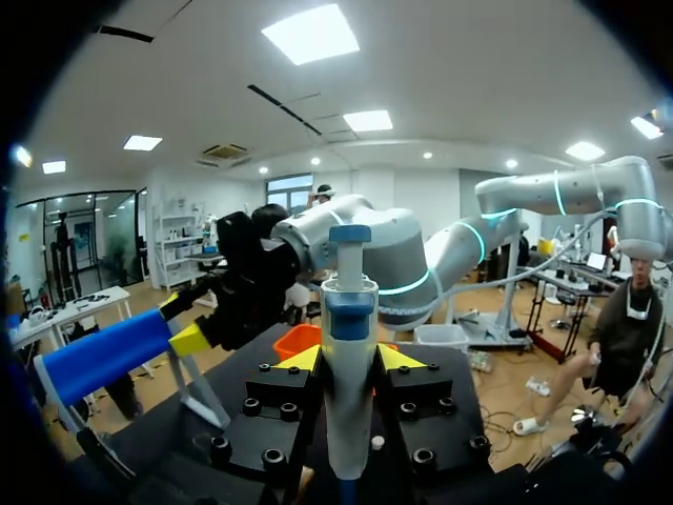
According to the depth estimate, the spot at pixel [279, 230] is 30cm from the camera.
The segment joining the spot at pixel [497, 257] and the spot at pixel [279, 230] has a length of 475cm.
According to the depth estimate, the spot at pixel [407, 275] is 29cm from the camera.
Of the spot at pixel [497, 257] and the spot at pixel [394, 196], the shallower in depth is the spot at pixel [497, 257].
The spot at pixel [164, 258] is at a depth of 318cm.
